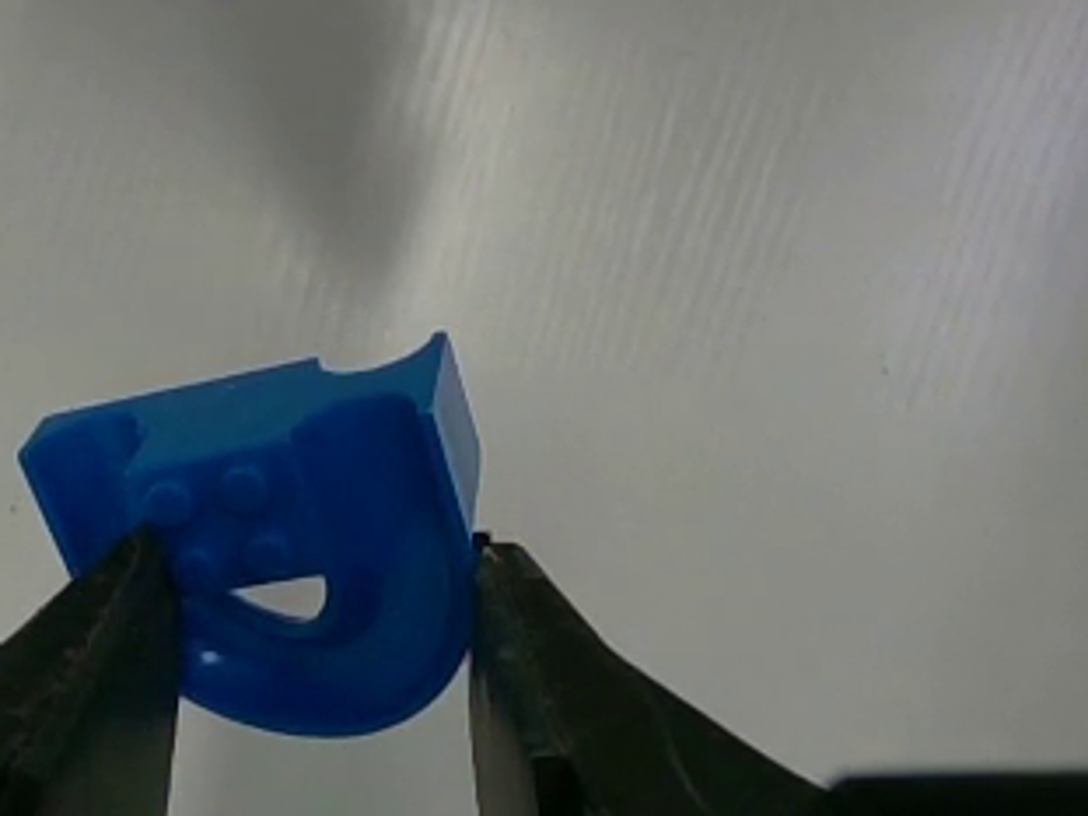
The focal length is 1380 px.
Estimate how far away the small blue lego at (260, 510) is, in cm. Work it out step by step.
Real size ≈ 3.9 cm
Edge pixels: (232, 375), (307, 735)
Apparent size = √((307 − 232)² + (735 − 375)²) = 368 px
Depth = focal length × real size / apparent size = 1380 × 3.9 / 368 = 14.6 cm
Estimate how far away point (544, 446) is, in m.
0.356
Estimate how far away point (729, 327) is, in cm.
35.5
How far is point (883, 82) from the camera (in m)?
0.354
